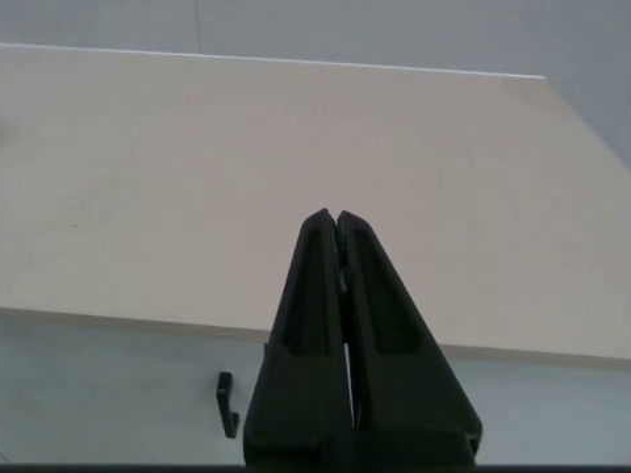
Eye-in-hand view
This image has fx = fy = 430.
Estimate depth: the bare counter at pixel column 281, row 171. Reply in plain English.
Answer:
Depth: 0.448 m.
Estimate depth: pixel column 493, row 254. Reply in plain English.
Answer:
Depth: 0.380 m.
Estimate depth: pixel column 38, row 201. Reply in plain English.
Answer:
Depth: 0.391 m.
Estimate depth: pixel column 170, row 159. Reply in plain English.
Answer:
Depth: 0.451 m.
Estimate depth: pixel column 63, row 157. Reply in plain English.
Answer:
Depth: 0.445 m.
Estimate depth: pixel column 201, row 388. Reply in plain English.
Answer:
Depth: 0.424 m.
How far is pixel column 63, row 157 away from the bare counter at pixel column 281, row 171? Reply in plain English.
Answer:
Just about 0.231 m.
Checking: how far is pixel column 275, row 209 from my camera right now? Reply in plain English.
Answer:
0.402 m, roughly.
